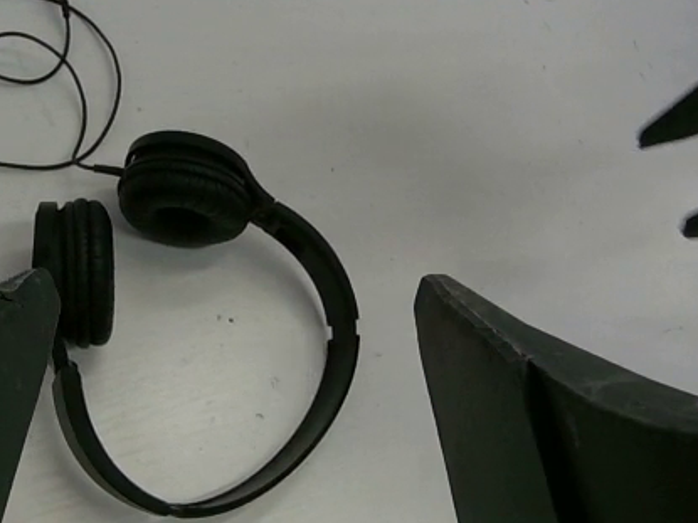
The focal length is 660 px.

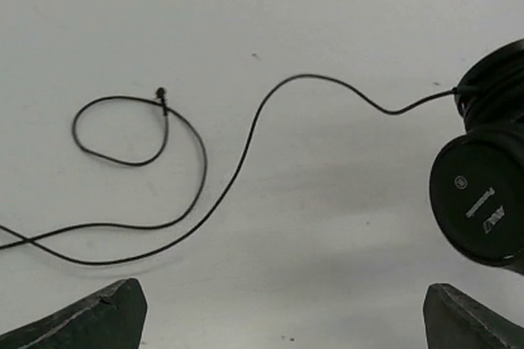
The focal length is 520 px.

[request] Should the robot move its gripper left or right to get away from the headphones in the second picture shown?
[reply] Left.
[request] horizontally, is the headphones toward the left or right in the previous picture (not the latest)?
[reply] Left.
